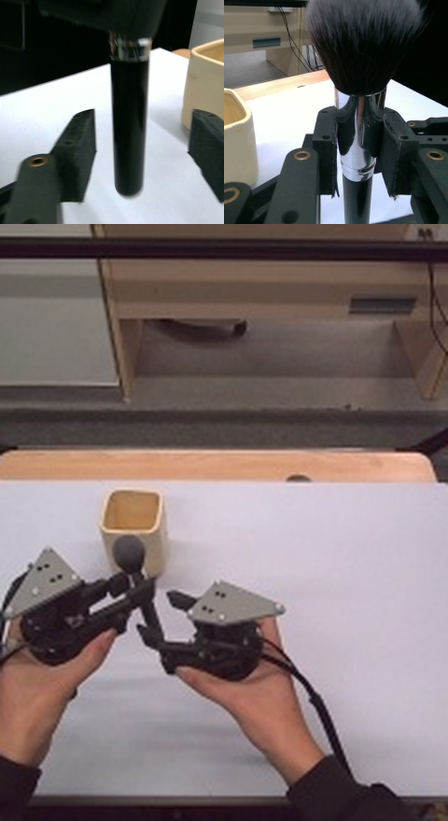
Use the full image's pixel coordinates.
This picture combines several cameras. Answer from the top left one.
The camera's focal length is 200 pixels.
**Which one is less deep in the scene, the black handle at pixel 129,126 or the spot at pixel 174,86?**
The black handle at pixel 129,126.

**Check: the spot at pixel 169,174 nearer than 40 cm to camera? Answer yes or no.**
Yes.

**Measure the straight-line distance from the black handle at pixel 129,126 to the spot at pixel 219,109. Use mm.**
160 mm.

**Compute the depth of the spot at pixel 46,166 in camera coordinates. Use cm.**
6.8 cm.

